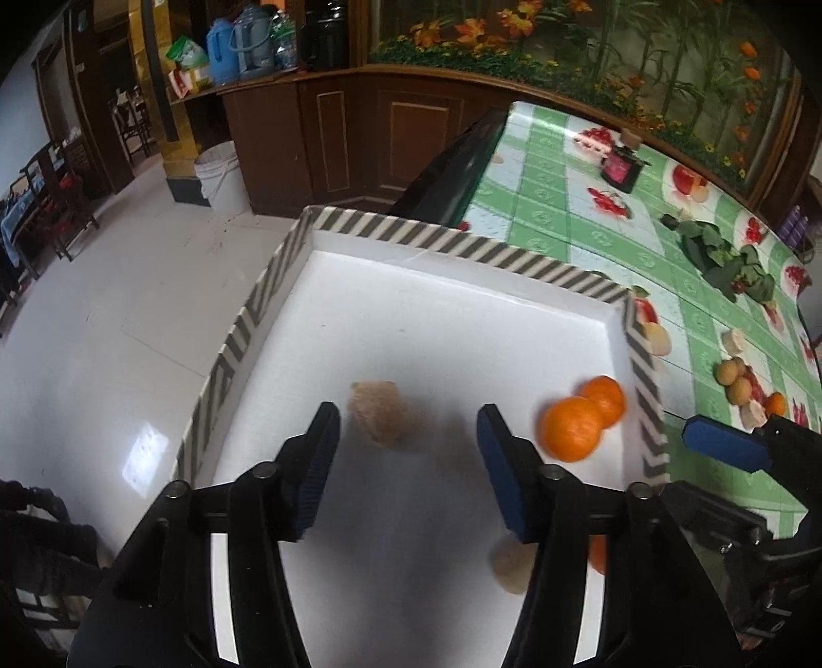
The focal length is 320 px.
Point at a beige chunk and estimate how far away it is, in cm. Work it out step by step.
Pixel: (378, 407)
Edges: (377, 381), (377, 443)
Apparent size = 443 - 381 = 62 px
Actual size ≈ 2.7 cm
Distance = focal length · actual size / apparent size = 320 · 2.7 / 62 = 13.9 cm
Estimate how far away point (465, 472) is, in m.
0.140
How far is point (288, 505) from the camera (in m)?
0.069
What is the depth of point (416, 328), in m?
0.180
